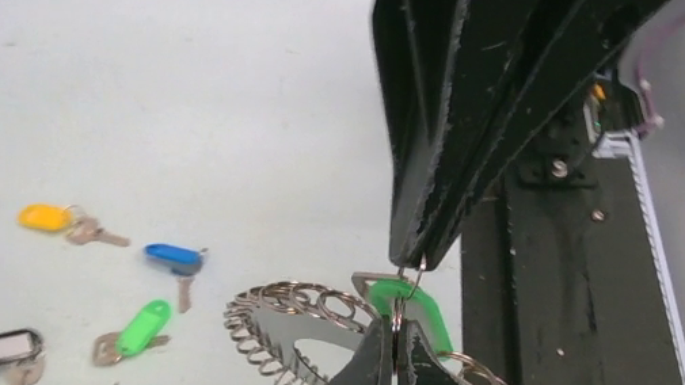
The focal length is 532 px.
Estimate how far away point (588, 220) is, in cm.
45.5
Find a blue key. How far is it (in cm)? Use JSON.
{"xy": [173, 255], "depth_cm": 41.2}
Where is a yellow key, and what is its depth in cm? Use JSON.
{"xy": [45, 217], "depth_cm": 43.5}
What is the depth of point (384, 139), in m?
0.496
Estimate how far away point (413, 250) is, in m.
0.144
